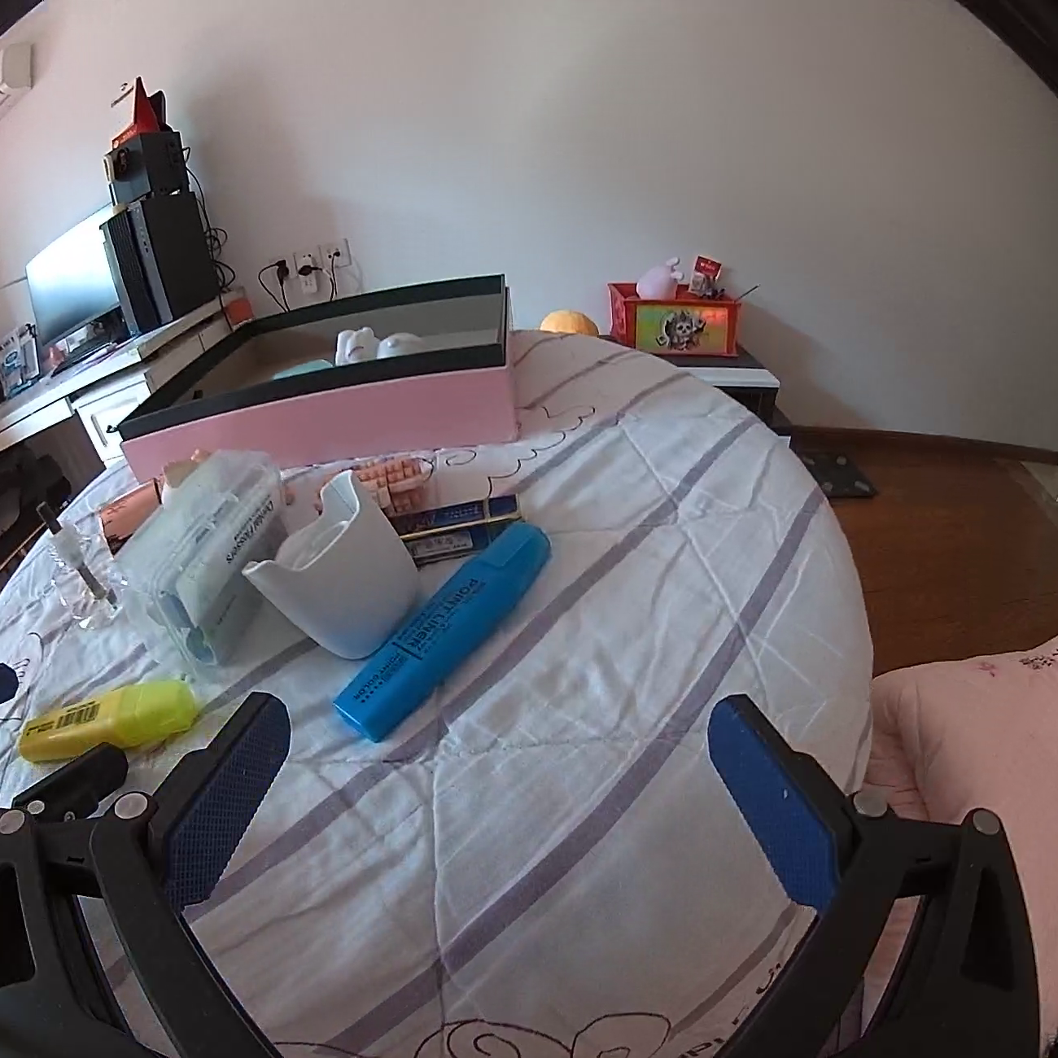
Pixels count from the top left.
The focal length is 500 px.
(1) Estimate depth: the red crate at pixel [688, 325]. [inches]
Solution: Roughly 44.8 inches from the viewpoint.
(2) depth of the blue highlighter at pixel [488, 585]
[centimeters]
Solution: 18.0 centimeters.
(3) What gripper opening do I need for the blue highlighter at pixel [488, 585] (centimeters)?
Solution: roughly 2.4 centimeters
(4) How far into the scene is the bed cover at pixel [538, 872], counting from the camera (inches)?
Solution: I'd say 4.4 inches.
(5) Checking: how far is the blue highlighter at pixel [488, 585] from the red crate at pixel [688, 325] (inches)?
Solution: Close to 49.0 inches.
